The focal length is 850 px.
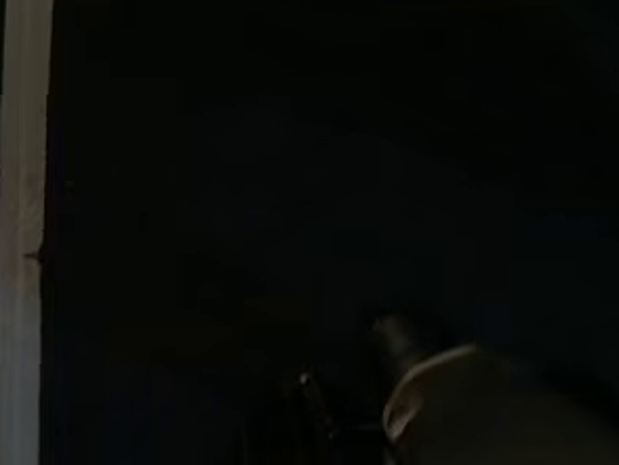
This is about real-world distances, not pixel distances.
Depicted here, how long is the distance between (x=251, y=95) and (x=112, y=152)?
0.364 ft

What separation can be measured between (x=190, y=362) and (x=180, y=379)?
0.01 m

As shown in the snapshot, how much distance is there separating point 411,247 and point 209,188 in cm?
15.9

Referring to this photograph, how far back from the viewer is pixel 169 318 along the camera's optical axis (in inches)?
24.62

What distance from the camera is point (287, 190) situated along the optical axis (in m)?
0.64

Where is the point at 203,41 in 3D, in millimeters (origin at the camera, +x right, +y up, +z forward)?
(-77, 136, 622)

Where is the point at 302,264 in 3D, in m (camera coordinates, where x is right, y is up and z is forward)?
(-0.006, -0.025, 0.638)

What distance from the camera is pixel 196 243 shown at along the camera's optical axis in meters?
0.63

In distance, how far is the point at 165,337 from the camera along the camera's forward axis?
0.62 m

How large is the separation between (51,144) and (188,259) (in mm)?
131

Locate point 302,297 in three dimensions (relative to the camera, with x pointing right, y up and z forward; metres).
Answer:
(-0.006, -0.050, 0.636)

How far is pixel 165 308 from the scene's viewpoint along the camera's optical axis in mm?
626

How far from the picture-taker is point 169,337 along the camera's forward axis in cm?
62.5

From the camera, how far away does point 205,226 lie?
2.068ft

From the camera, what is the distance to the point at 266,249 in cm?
63.5

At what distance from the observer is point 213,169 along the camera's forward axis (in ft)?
2.08
